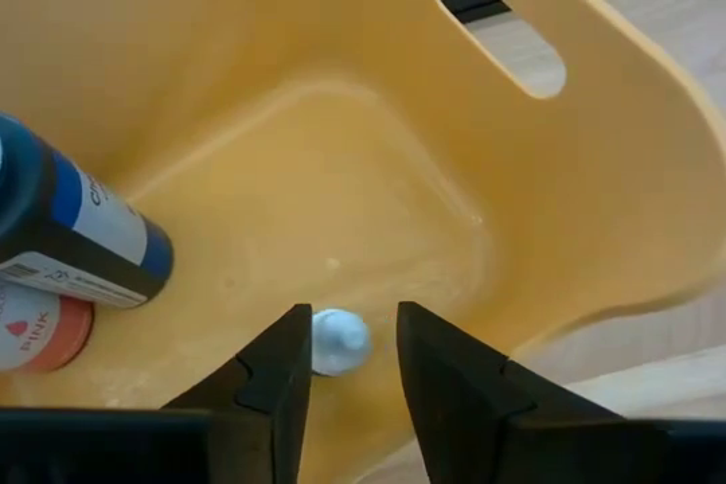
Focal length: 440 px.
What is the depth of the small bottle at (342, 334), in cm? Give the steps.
Physical size ≈ 1.9 cm
Opposite edges: (342, 309), (342, 374)
Apparent size = 374 - 309 = 65 px
Depth = focal length × physical size / apparent size = 440 × 1.9 / 65 = 12.9 cm
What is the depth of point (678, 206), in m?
0.094
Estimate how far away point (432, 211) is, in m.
0.164
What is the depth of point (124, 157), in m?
0.161
